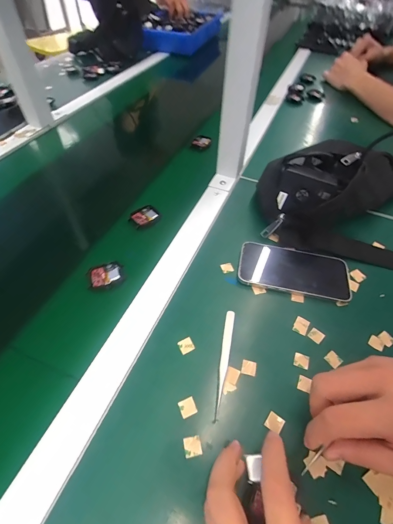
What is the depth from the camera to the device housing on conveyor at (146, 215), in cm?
44.6
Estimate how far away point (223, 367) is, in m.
0.30
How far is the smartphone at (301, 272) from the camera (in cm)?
38.3
